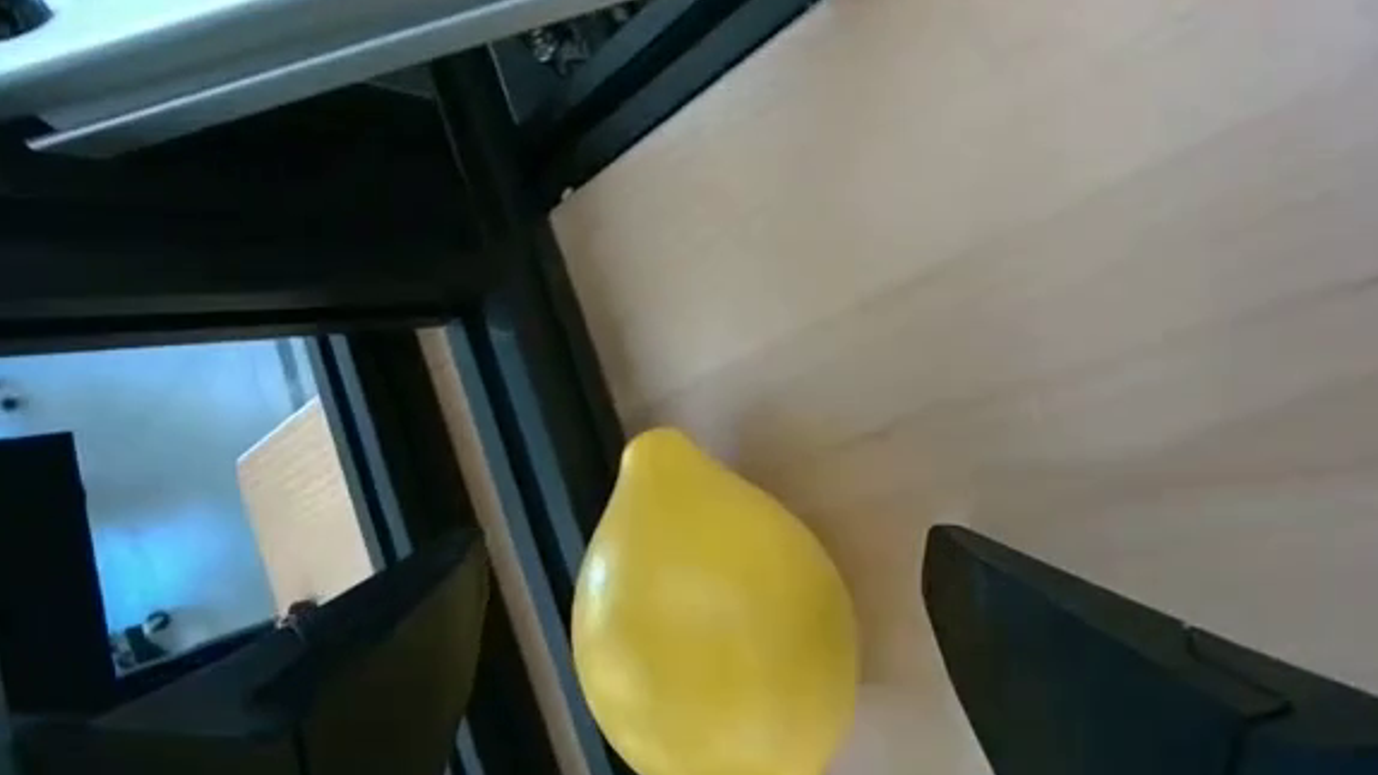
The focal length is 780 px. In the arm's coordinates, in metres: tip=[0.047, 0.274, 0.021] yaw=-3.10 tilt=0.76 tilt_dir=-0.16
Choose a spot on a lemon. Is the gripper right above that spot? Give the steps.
Lemon: pixel (714, 637)
Spot straight below the gripper: (762, 530)
Offset right in the picture ≈ -0.002 m
Offset up in the picture ≈ -0.015 m
Picture right, in the arm's axes = (cos(yaw), sin(yaw)) = (cos(-3.10), sin(-3.10)) = (-0.999, -0.042)
Picture up, in the arm's axes = (-sin(yaw), cos(yaw)) = (0.042, -0.999)
Move = offset right × picture right + offset up × picture up = -0.002 × (-0.999, -0.042) + (-0.015) × (0.042, -0.999) = (0.001, 0.015) m
Target = tip + move = (0.047, 0.274) + (0.001, 0.015) = (0.048, 0.289) m
Length of the move = √(0.001² + 0.015²) = 0.015 m
Lined up (within 0.02 m)? 0.015 < 0.02, so yes
